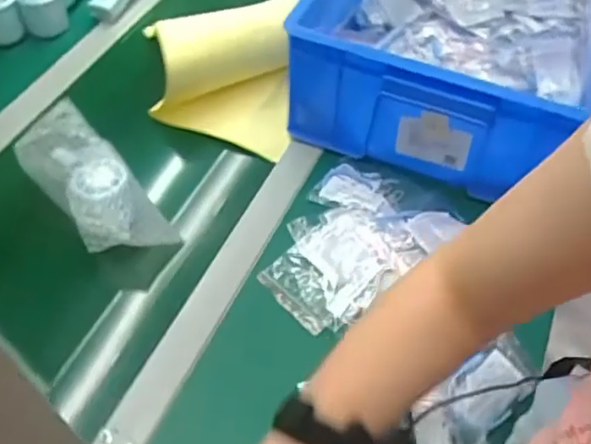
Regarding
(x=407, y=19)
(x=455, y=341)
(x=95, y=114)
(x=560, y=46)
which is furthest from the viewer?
(x=95, y=114)

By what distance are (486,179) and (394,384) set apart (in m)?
0.362

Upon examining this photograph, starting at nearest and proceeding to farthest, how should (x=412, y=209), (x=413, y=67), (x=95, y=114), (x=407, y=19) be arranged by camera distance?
(x=413, y=67) → (x=412, y=209) → (x=407, y=19) → (x=95, y=114)

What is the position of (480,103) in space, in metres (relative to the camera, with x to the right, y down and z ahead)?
(0.178, -0.114, 0.571)

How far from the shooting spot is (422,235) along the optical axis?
24.63 inches

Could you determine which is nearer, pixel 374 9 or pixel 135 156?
pixel 374 9

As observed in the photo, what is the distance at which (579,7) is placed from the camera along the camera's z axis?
78.2cm

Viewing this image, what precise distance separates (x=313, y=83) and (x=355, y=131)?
7.8 centimetres

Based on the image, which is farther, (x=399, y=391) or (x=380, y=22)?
(x=380, y=22)

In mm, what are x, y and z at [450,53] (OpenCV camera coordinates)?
(207, -225, 790)

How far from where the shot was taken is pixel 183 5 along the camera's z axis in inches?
38.86

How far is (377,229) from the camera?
2.075 ft

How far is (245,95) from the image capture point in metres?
0.754

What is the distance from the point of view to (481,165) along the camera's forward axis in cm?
65.2

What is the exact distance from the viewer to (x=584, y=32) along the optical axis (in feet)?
2.485

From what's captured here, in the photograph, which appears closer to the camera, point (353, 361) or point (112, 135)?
point (353, 361)

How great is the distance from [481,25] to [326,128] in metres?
0.287

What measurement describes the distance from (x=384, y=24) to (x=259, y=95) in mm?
208

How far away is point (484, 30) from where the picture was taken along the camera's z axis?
798 mm

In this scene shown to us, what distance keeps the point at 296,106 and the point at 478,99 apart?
0.211m

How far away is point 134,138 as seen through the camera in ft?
3.663

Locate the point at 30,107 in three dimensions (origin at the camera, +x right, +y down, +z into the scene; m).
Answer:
(-0.416, -0.180, 0.932)

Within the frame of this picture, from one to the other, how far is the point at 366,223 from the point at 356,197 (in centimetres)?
3.7
